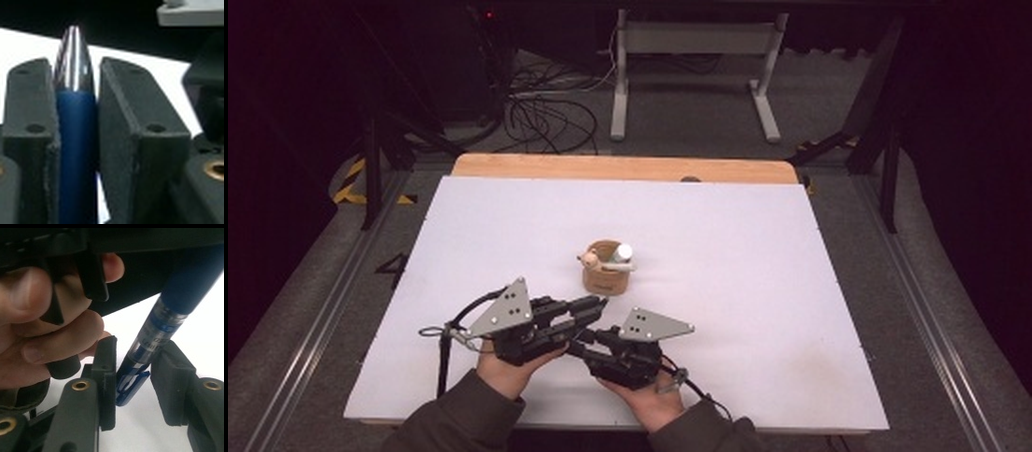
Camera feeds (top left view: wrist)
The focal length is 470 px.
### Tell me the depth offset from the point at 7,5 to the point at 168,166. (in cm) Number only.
-93.3

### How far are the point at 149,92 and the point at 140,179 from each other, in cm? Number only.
2.3

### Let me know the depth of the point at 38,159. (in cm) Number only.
7.9

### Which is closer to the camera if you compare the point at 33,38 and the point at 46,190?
point at 46,190

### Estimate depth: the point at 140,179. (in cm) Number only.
8.1

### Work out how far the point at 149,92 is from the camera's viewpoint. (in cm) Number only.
9.8

